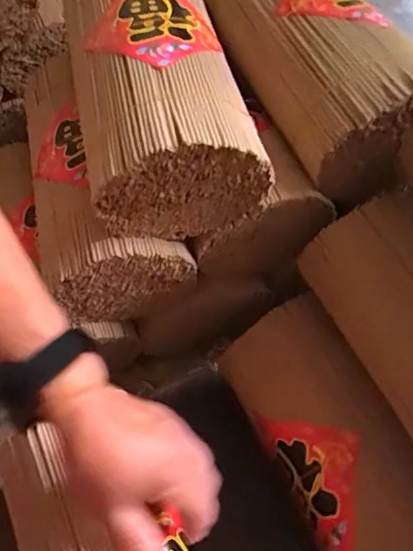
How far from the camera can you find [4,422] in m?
0.576

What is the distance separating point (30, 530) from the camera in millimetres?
430

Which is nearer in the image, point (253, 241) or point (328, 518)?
point (328, 518)

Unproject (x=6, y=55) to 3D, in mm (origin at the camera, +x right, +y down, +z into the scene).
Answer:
(-265, -291, 672)

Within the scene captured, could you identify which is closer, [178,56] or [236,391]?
[178,56]

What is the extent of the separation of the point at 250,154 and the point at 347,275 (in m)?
0.147

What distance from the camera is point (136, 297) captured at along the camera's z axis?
52.1cm

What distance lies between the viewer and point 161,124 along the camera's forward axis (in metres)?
0.395

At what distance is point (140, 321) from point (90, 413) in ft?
0.799

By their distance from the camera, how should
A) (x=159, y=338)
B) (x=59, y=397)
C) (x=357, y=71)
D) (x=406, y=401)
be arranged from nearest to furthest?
1. (x=59, y=397)
2. (x=406, y=401)
3. (x=357, y=71)
4. (x=159, y=338)

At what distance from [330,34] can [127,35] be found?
0.196m

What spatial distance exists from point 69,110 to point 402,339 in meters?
0.426

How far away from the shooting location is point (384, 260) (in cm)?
44.2

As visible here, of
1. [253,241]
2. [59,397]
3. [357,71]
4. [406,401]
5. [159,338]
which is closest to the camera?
[59,397]

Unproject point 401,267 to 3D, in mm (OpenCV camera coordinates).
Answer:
(156, -7, 430)

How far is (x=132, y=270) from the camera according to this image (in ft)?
1.563

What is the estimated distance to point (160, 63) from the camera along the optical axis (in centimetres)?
44.7

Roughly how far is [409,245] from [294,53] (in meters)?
0.213

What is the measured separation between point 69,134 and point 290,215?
0.248 m

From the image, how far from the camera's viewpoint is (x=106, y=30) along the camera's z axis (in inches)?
19.18

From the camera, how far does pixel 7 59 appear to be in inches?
26.56

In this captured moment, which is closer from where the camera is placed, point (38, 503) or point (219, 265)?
point (38, 503)

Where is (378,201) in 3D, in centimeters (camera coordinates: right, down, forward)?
(15.3, -6.7, 47.7)
